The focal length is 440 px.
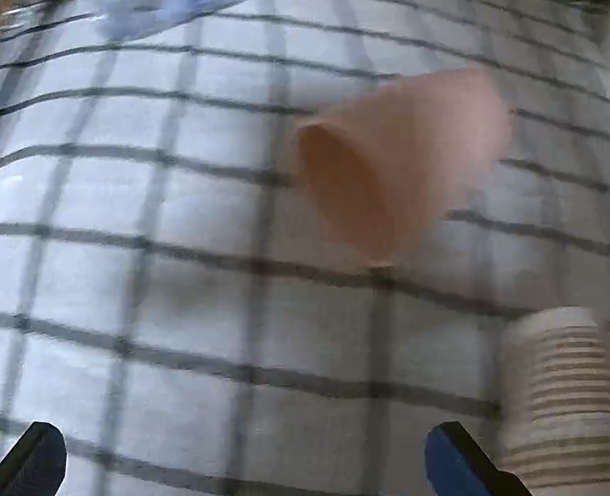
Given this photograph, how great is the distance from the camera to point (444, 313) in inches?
8.38

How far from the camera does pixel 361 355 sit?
0.20m

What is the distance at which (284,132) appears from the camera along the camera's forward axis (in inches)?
9.94

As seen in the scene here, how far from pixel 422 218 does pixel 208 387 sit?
119mm

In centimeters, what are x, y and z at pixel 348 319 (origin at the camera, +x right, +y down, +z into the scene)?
(2.1, 3.4, 20.7)

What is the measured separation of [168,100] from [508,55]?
0.28 metres

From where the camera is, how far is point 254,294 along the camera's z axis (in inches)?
8.16

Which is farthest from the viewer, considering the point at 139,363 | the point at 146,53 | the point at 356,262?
the point at 146,53

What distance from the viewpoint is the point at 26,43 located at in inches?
11.21

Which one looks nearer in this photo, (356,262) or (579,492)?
(579,492)

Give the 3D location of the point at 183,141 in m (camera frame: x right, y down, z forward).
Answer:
(-0.069, -0.063, 0.243)

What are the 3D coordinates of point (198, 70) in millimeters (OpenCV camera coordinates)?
(-68, -122, 272)

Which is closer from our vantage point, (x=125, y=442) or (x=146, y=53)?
(x=125, y=442)

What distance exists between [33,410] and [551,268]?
29.2 centimetres

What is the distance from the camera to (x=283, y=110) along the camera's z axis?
10.26 inches

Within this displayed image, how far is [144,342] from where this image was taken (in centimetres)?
19.1

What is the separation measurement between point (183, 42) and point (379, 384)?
262mm

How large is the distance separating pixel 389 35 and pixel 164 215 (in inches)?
8.79

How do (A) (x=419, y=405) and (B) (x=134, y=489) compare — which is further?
(A) (x=419, y=405)

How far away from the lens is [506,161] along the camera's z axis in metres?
0.26

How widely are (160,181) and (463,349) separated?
182 millimetres

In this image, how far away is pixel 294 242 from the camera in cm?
22.1

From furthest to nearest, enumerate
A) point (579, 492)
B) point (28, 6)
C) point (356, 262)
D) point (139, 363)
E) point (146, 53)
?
point (28, 6), point (146, 53), point (356, 262), point (139, 363), point (579, 492)
